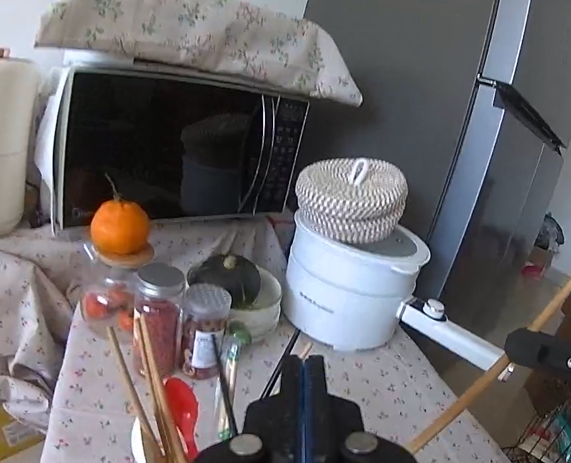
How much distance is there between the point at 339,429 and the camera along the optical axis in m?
0.077

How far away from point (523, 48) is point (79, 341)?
88.7 centimetres

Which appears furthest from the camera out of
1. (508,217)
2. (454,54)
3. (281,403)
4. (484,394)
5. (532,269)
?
(532,269)

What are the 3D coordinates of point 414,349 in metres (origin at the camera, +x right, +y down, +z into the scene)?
(0.236, 0.212, 0.656)

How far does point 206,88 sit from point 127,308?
358mm

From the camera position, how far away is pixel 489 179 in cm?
67.4

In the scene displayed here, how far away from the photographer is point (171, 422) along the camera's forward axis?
0.799 feet

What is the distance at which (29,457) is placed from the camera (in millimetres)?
532

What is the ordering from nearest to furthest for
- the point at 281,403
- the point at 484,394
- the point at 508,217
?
the point at 281,403, the point at 508,217, the point at 484,394

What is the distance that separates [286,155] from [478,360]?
0.502 meters

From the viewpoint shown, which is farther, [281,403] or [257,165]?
[257,165]

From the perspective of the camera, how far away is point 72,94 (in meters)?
0.452

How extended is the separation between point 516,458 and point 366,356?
353mm

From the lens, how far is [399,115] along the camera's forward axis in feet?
2.539

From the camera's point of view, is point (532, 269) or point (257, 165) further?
point (532, 269)

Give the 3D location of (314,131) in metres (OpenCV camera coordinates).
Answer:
(0.071, -0.252, 0.957)

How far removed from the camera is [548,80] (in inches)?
28.22

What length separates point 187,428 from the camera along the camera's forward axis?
257 millimetres

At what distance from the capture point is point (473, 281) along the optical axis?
0.872 m

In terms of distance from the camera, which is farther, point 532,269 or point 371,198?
point 532,269

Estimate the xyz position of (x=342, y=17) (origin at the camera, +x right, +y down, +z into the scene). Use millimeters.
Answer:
(134, -541, 861)

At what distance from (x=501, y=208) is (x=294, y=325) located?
550mm

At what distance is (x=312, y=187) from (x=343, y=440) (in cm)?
48.4
